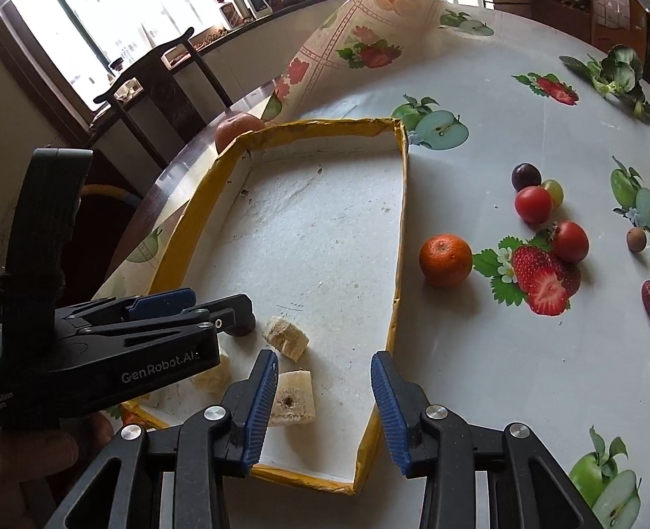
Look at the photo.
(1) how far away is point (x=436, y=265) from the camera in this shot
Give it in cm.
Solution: 17 cm
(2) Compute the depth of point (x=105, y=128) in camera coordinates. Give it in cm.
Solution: 79 cm
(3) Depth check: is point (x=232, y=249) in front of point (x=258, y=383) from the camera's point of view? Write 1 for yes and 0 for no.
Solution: 0
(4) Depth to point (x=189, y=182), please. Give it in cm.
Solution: 45 cm
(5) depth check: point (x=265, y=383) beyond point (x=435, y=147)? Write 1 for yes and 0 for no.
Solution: 0
